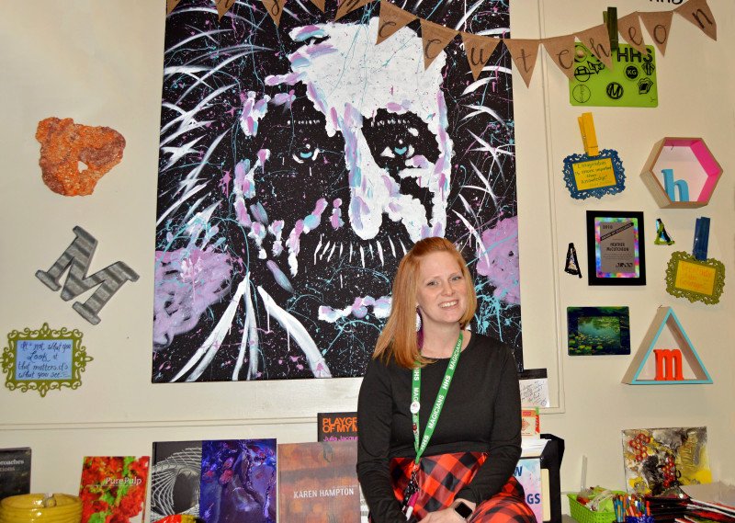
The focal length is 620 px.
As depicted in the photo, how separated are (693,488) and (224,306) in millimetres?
1931

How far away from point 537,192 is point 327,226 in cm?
87

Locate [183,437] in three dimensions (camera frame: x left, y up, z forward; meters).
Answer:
(0.69, -0.66, 2.33)

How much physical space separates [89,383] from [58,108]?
1.07 m

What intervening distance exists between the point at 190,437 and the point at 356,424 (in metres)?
0.62

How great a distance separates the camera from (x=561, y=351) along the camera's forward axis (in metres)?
2.48

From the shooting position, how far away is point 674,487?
2434 mm

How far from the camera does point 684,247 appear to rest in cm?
259

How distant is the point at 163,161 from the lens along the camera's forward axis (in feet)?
8.01

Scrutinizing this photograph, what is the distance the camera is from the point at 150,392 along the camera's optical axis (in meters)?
2.33

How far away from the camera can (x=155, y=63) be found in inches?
97.7

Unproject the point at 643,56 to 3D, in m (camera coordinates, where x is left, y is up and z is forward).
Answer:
(-1.17, 0.87, 2.65)

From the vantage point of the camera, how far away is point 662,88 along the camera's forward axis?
2654 millimetres

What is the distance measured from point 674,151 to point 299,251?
163 centimetres

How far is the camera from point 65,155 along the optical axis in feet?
7.87

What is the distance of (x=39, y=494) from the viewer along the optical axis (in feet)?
6.94

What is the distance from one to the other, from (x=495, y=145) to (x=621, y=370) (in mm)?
1043

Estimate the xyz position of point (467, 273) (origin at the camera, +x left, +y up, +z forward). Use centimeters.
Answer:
(-31, -4, 195)
